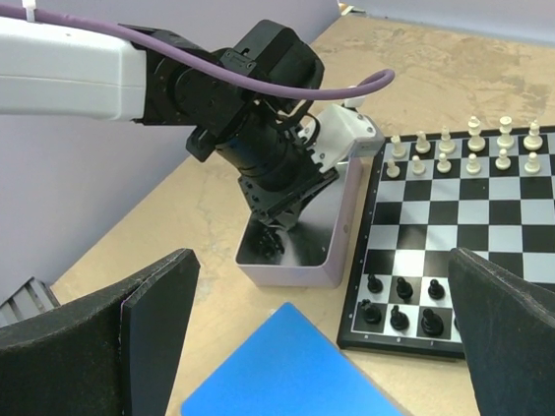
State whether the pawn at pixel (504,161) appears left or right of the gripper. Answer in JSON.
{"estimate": "right"}
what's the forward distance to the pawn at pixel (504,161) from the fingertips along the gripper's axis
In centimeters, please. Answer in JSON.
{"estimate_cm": 26.2}
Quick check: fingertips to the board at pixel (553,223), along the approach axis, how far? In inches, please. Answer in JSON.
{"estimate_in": 6.9}
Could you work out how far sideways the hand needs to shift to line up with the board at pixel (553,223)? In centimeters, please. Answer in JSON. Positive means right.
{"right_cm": 22.8}
